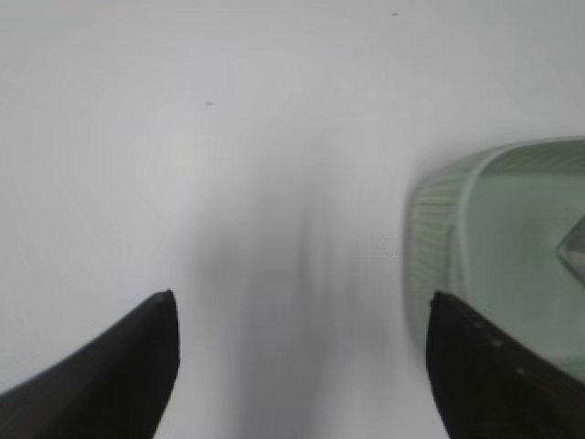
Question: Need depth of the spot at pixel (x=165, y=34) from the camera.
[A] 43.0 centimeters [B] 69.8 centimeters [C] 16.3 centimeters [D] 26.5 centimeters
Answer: D

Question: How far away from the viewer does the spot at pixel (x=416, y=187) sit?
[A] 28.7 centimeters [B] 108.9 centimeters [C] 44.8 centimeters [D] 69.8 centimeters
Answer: A

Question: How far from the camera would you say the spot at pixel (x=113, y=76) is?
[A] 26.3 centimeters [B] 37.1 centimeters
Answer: A

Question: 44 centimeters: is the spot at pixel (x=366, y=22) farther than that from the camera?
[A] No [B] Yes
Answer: A

